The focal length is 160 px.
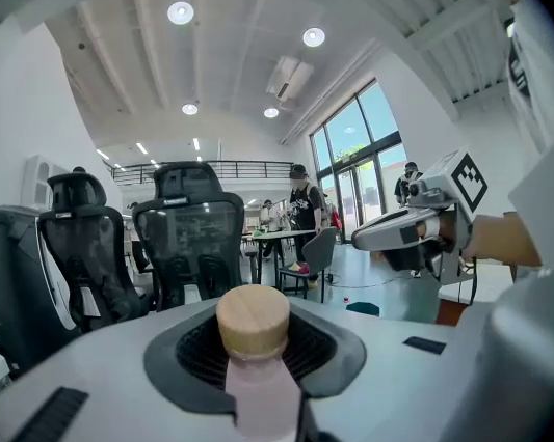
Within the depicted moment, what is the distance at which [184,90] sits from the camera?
3733mm

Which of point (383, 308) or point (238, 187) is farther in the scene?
point (238, 187)

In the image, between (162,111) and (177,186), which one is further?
(162,111)

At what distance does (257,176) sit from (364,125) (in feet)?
13.014

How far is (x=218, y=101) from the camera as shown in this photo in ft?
14.499

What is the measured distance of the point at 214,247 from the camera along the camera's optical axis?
63.5 cm

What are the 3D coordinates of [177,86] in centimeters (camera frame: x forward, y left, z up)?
(349.3, 307.3, 441.0)

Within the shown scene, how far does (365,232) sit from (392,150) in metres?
4.732

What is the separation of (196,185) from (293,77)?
5.079 metres

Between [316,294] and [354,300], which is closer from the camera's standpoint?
[354,300]

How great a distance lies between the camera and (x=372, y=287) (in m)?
1.737

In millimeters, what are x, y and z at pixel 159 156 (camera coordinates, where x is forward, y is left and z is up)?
(4415, 4109, 2349)

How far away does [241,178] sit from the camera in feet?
18.299

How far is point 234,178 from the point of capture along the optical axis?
5.467 meters

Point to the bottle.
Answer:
(262, 403)

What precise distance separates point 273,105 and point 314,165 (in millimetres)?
2735

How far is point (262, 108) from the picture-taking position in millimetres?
5101

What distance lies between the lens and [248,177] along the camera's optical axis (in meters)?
5.693
